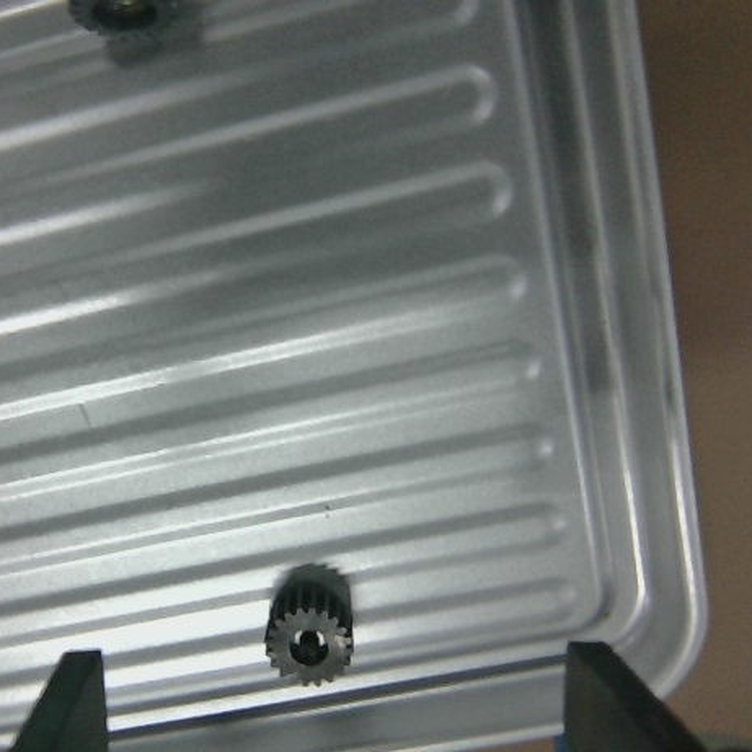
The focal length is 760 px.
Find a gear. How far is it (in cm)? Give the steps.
Location: (309, 636)
Edge pixels: (309, 565), (309, 682)
Apparent size = 682 - 565 = 117 px
Real size ≈ 2.8 cm
Distance = focal length * real size / apparent size = 760 * 2.8 / 117 = 18.2 cm
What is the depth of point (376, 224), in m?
0.170
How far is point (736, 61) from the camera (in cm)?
15.9
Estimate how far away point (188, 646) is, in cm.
19.8
